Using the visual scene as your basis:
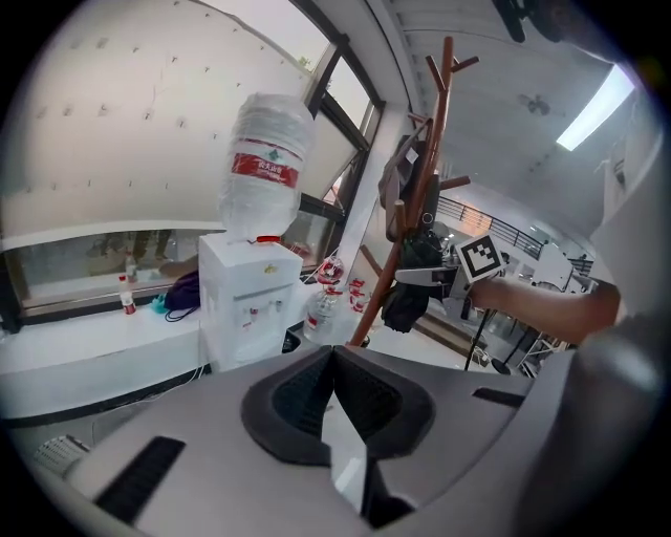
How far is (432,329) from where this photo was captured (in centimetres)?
194.2

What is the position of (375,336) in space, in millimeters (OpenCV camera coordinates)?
(487, 765, 1673)

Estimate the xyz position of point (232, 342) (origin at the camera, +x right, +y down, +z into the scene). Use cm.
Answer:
(-35.3, 26.1, 47.5)

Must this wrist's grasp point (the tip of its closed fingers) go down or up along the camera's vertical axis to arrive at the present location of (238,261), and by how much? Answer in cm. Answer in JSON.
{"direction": "up", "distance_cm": 7.1}

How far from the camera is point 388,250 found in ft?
5.02

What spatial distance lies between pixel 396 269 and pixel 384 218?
1345mm

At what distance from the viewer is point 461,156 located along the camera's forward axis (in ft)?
6.15

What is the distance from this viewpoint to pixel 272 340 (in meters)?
0.65

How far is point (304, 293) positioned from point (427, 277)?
3.702ft

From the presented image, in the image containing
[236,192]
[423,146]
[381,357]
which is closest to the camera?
[381,357]

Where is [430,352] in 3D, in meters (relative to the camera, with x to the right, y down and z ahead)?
(1.183, 1.025, 1.608)

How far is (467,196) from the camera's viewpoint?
2.76 m

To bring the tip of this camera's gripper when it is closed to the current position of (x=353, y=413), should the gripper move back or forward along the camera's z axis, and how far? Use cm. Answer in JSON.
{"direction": "back", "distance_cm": 3.0}

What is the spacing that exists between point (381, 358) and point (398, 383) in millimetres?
25

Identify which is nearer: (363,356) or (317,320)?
(363,356)

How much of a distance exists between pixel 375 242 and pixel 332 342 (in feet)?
3.41

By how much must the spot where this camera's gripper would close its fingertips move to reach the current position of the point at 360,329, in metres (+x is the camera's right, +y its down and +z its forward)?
(0.064, 0.108, 0.287)

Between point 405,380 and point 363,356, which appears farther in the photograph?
point 363,356

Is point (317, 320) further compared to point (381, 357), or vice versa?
point (317, 320)

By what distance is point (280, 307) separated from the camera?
23.85 inches

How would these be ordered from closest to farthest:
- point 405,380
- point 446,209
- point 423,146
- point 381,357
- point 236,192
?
point 405,380 → point 381,357 → point 423,146 → point 236,192 → point 446,209

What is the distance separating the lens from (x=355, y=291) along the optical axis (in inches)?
52.69

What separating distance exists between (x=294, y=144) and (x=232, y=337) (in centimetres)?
63.6

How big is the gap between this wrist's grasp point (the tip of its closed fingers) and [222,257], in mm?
414

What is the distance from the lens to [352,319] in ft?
3.65

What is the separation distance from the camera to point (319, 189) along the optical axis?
153.9cm

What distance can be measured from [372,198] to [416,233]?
4.715ft
